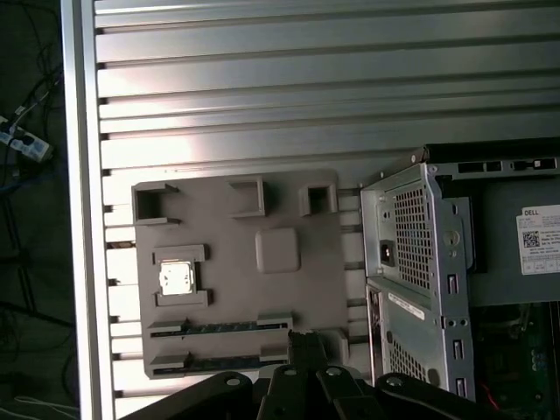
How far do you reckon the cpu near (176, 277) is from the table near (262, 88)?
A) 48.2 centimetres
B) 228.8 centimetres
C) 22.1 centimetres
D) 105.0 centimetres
C
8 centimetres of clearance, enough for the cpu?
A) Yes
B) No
A
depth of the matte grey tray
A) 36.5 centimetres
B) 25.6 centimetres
A
